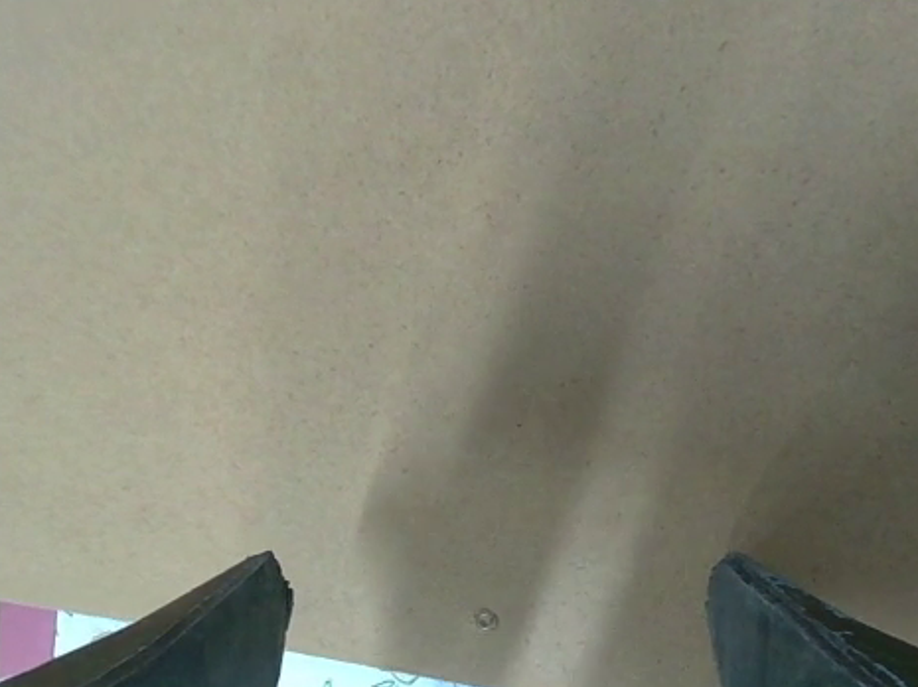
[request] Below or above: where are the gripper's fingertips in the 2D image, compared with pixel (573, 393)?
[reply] Below.
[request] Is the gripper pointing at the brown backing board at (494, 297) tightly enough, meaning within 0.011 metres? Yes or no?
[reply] No.
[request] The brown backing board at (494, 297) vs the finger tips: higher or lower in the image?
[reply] Higher.
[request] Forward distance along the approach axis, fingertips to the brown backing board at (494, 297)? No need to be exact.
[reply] 0.05 metres.
